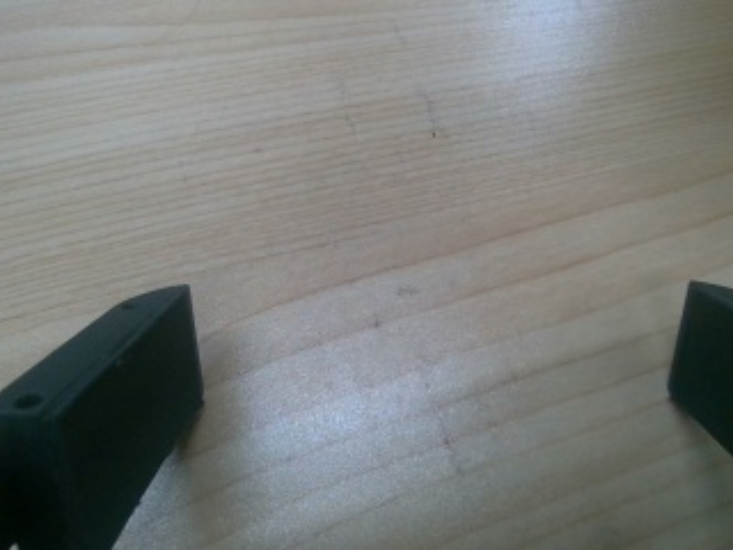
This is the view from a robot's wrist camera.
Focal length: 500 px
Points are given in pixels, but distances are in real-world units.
I'd like to know the distance between the spot at (246, 223) and the spot at (259, 74). Answer in a sentence.
The distance of the spot at (246, 223) from the spot at (259, 74) is about 1.9 inches.
Find the distance between the spot at (246, 223) and the camera. Answer in a sentence.
The z-distance from the camera to the spot at (246, 223) is 4.5 inches.
Of the spot at (317, 255) and the spot at (259, 74), which has the smaller depth? Answer in a sentence.
Looking at the spot at (317, 255) and the spot at (259, 74), what sits nearer the lens is the spot at (317, 255).
How much distance separates the camera from the spot at (163, 390)? Answer in a sentence.
The range from the camera to the spot at (163, 390) is 2.9 inches.
Which one is more in the foreground, the spot at (28, 97) or the spot at (239, 303)? Answer in a sentence.
In the depth comparison of the spot at (28, 97) and the spot at (239, 303), the closer one is the spot at (239, 303).
the depth at the spot at (548, 202)? Answer in a sentence.
The photo places the spot at (548, 202) at a depth of 4.5 inches.
